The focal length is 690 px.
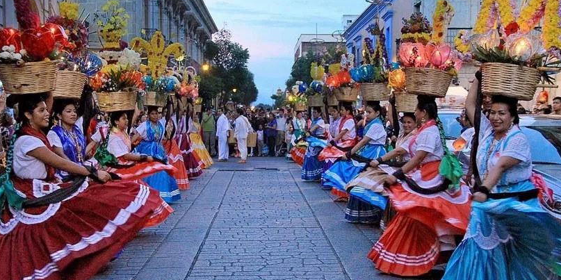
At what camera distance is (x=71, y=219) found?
18.2 feet

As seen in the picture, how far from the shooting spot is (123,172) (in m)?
9.61

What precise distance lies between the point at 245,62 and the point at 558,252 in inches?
2186

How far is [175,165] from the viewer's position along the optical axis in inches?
566

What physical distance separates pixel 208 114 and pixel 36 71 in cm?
2073

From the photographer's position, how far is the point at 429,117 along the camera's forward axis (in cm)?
717

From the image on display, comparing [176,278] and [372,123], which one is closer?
[176,278]

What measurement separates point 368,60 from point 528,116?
4220mm

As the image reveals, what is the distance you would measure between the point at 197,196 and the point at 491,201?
9.09 meters

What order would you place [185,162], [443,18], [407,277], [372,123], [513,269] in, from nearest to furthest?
[513,269], [407,277], [443,18], [372,123], [185,162]

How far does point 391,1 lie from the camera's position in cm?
3971

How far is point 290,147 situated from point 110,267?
61.3 ft

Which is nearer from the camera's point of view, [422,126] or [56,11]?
[422,126]

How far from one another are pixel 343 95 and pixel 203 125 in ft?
43.3

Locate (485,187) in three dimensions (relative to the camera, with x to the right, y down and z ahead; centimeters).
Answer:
(153, 35, 514)

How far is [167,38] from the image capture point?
40.3 meters

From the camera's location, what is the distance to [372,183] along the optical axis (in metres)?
7.28

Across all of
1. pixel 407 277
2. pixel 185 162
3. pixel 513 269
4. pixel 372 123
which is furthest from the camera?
pixel 185 162

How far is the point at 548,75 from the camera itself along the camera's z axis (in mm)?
5979

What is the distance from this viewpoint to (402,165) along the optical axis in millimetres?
8052

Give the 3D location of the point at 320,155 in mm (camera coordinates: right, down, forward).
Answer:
(745, 295, 12752)

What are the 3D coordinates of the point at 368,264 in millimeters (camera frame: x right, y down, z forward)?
(947, 1345, 7453)
